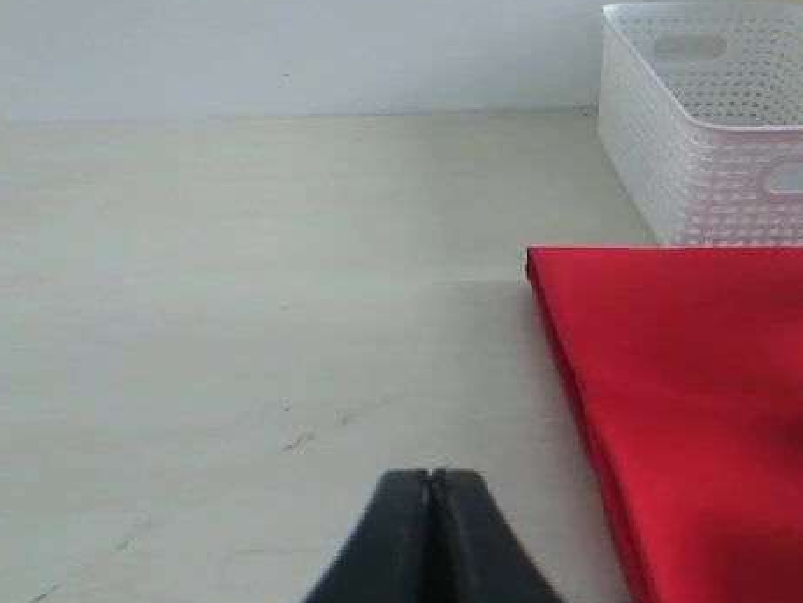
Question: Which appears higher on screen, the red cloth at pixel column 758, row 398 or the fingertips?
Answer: the red cloth at pixel column 758, row 398

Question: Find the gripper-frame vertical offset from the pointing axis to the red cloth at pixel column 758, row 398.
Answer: 10.5 cm down

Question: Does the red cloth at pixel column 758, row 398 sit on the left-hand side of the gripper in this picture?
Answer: nope

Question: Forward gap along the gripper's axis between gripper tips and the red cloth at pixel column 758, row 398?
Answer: 24.9 cm

